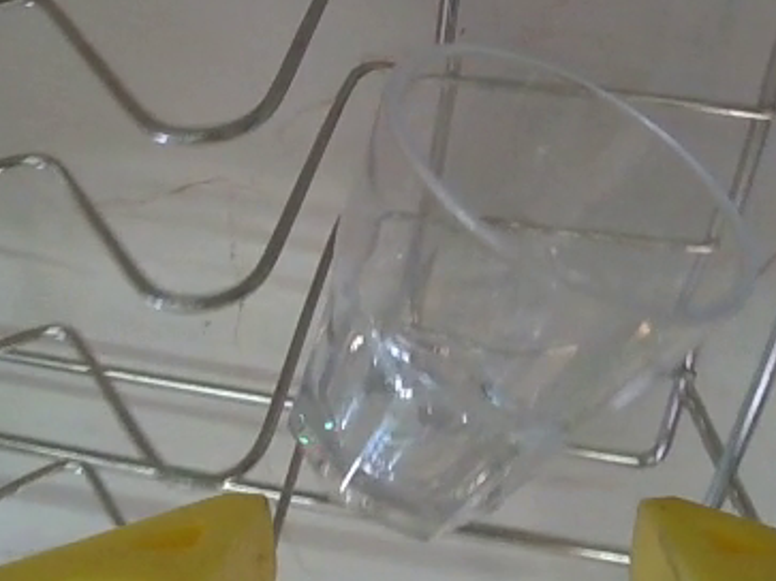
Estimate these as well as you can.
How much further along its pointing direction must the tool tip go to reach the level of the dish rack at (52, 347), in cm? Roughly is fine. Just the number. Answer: 13
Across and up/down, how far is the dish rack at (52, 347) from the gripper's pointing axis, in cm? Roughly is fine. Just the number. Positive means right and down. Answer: [-11, 6]
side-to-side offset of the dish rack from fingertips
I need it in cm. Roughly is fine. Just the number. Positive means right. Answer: -11
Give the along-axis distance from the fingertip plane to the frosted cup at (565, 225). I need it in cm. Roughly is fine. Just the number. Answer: 11
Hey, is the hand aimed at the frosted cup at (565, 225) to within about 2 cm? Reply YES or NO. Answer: NO
